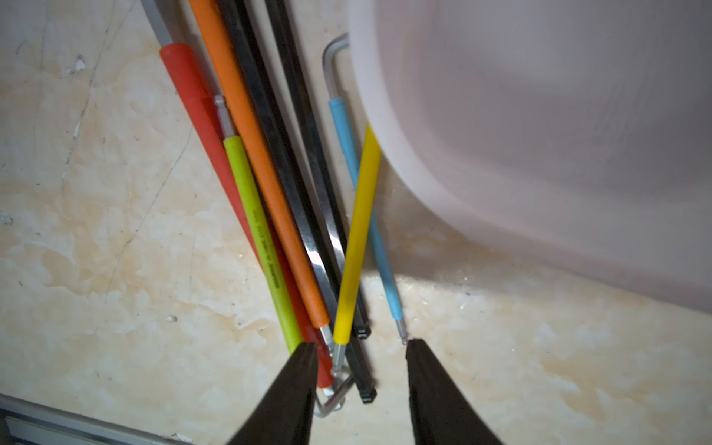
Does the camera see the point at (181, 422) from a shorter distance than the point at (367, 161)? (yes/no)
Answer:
No
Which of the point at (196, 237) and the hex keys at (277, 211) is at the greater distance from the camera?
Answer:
The point at (196, 237)
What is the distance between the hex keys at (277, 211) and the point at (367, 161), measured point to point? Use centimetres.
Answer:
Around 5.1 cm
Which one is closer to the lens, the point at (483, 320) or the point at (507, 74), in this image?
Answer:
The point at (507, 74)
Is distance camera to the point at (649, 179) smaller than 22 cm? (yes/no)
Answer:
Yes
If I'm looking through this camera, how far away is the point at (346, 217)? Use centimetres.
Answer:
Around 13.4 cm
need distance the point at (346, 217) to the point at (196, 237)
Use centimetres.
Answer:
Around 9.2 cm
